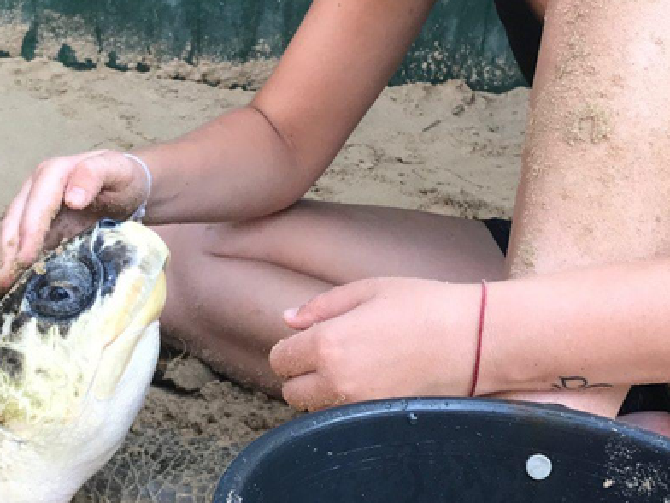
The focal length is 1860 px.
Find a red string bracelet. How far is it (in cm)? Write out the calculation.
Location: (481, 332)
Opposite edges: (472, 397), (486, 279)
Size in the image = √((486 - 472)² + (397 - 279)²) = 119 px
Physical size ≈ 6.0 cm
Distance = focal length × physical size / size in the image = 1860 × 6.0 / 119 = 93.8 cm
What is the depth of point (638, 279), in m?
0.934
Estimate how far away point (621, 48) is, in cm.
95.8
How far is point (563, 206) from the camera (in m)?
0.964
